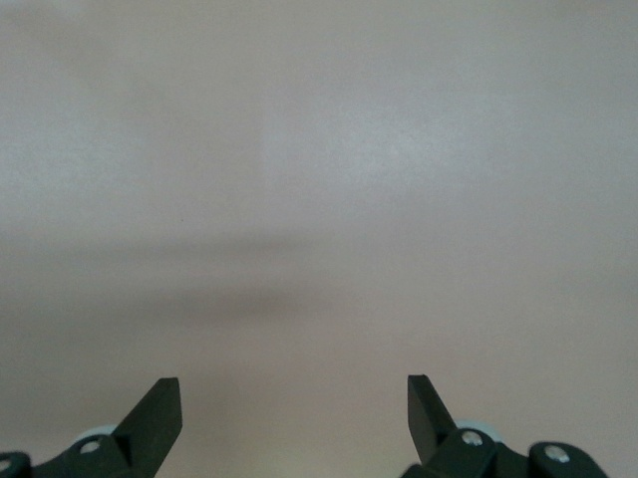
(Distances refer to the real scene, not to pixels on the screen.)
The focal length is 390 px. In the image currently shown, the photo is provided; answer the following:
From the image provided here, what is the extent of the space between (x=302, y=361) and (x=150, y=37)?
561 mm

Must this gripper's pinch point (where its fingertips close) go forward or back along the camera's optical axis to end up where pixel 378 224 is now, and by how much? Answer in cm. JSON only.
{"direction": "forward", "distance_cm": 44.6}

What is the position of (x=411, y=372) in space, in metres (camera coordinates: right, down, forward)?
(0.150, 0.222, 0.645)

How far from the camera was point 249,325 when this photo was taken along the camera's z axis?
2.088 feet

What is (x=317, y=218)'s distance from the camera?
0.610 m

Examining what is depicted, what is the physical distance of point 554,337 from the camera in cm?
63.3

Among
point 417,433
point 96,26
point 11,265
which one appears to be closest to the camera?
point 417,433

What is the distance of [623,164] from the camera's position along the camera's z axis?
591mm

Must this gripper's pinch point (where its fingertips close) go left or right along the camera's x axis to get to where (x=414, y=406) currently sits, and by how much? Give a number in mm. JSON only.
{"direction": "right", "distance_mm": 47}

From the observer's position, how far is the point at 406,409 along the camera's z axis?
25.80 inches

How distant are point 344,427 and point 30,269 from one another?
586 mm

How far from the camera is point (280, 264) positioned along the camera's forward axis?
2.038ft

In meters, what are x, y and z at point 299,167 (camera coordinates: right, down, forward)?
(-0.034, -0.113, 0.599)

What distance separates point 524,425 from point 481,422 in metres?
0.074

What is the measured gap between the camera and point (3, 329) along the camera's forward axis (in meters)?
0.640

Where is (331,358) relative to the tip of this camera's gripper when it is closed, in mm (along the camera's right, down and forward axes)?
(27, 138, 479)

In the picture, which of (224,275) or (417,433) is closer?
(417,433)

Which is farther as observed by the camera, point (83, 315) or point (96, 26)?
point (83, 315)

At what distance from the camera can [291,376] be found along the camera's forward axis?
0.649m

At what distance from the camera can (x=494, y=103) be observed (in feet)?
1.905

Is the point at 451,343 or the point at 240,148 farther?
the point at 451,343

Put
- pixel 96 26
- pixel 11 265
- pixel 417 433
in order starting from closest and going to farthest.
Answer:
pixel 417 433 → pixel 96 26 → pixel 11 265

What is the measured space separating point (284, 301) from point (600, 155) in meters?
0.544

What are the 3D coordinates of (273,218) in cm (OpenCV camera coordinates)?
(-7.6, -3.5, 61.1)

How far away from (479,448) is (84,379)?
73.5 cm

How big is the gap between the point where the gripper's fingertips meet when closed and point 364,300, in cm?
47.3

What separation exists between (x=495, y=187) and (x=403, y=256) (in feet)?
0.587
